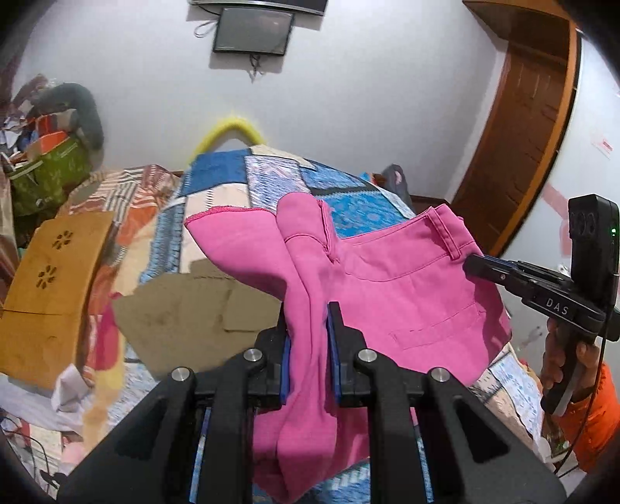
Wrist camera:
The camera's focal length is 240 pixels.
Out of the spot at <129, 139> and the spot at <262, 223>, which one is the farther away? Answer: spot at <129, 139>
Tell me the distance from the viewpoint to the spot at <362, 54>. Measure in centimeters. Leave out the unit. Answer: 111.3
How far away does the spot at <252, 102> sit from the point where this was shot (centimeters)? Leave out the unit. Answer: 119.3
